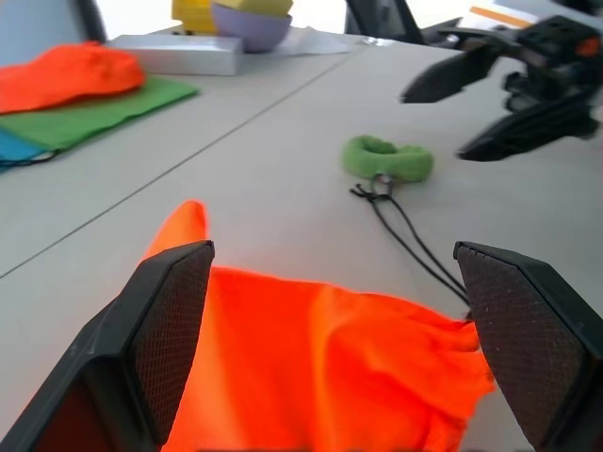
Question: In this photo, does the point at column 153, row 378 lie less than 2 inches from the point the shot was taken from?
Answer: No

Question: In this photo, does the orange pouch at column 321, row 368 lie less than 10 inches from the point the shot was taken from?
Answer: Yes

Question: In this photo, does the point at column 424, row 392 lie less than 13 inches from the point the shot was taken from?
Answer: Yes

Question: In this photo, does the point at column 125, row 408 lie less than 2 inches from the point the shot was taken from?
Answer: No

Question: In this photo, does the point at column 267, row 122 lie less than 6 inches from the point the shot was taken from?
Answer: No

